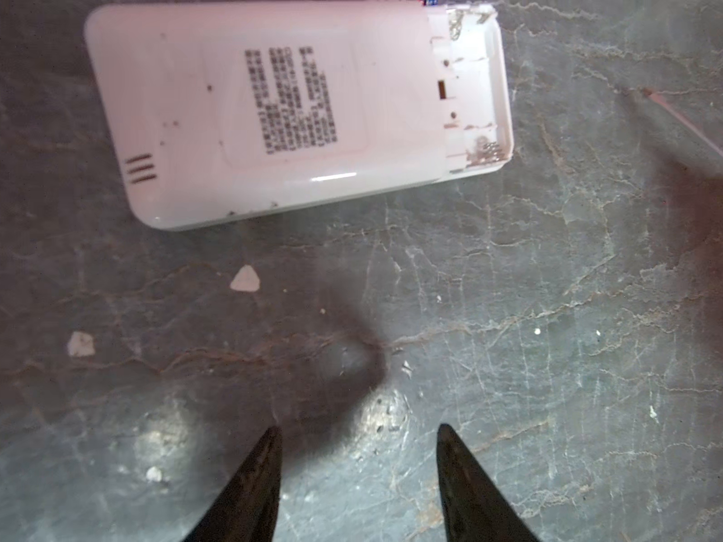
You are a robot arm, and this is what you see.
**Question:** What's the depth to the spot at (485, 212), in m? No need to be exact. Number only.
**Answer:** 0.13

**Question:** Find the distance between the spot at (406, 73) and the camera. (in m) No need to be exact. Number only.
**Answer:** 0.10

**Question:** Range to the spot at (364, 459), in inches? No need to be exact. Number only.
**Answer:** 5

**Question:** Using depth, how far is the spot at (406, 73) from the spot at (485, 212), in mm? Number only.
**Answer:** 60

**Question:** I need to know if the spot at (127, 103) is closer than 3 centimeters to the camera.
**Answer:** Nope

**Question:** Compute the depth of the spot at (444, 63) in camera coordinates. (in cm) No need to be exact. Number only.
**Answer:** 10

